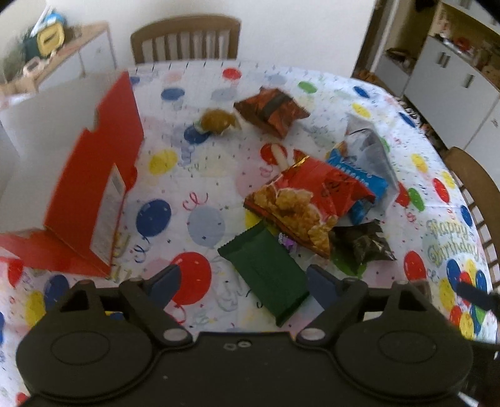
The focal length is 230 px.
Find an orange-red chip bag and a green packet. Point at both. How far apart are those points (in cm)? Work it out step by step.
Orange-red chip bag: pixel (306, 199), depth ≈ 18.5 cm
Green packet: pixel (261, 260), depth ≈ 20.1 cm
Difference across the image ≈ 6.3 cm
Depth difference = 20.1 - 18.5 = 1.6 cm
Total distance = sqrt(difference across the image^2 + depth difference^2) = sqrt(6.3^2 + 1.6^2) = 6.5 cm
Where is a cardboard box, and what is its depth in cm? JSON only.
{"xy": [65, 133], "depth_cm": 24.9}
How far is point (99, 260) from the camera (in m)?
0.169
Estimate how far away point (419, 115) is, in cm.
167.1
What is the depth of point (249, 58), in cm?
94.1
